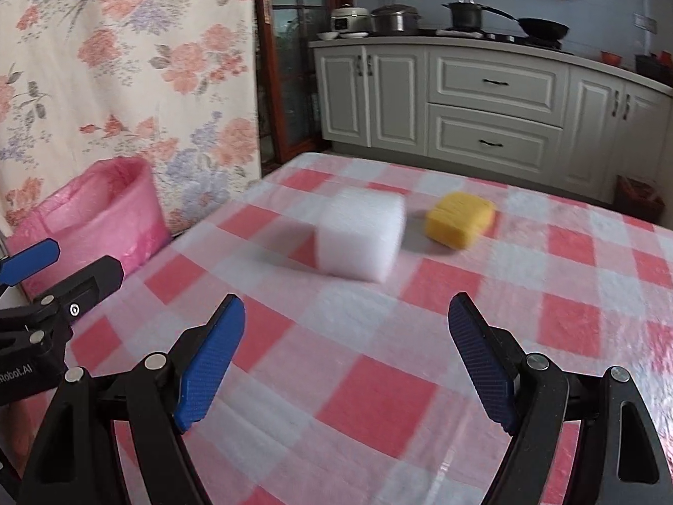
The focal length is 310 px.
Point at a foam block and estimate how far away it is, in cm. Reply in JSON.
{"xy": [360, 228], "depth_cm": 24.0}
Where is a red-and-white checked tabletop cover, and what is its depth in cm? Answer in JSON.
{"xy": [346, 424], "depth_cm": 15.6}
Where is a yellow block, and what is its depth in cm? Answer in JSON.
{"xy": [461, 216], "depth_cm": 26.9}
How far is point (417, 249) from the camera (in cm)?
28.6
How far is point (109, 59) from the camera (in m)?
0.382
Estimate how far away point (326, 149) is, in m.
2.242
